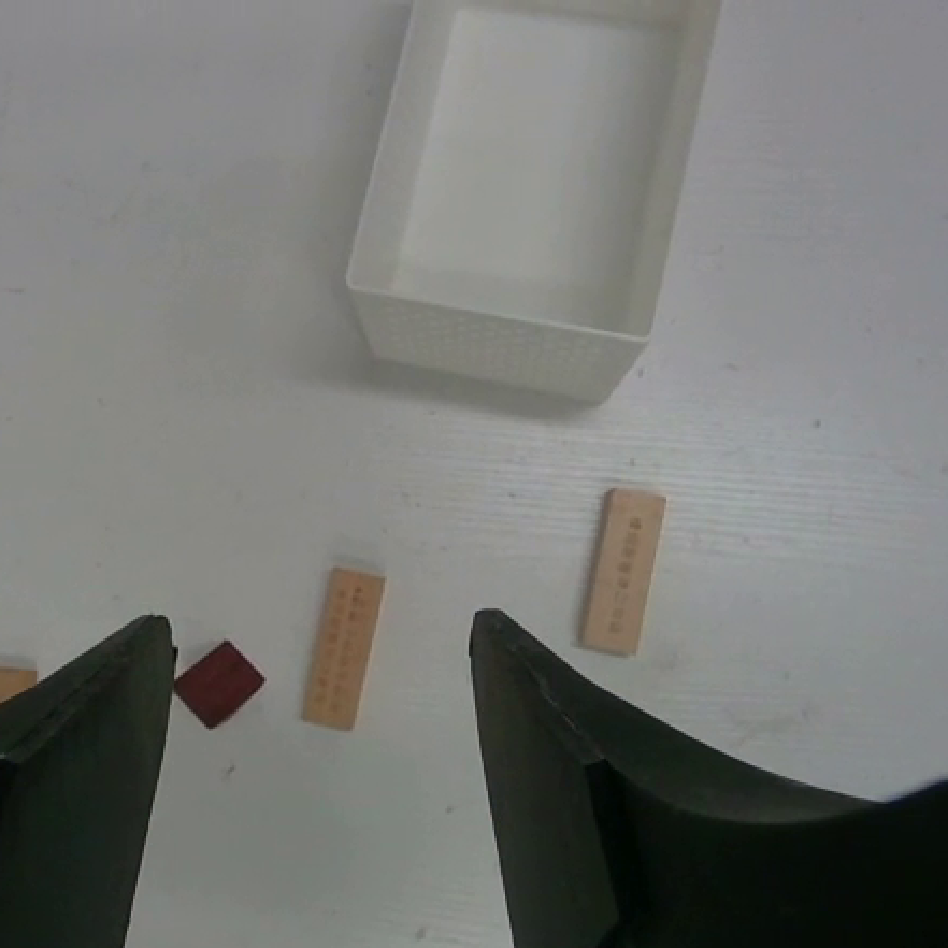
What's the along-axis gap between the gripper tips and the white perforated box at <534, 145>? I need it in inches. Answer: roughly 13.5 in
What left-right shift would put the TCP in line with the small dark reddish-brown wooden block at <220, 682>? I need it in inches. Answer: 2.3 in to the left
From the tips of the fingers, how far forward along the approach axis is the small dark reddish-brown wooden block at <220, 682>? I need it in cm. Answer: roughly 12.5 cm
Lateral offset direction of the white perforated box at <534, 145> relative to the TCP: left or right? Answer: right
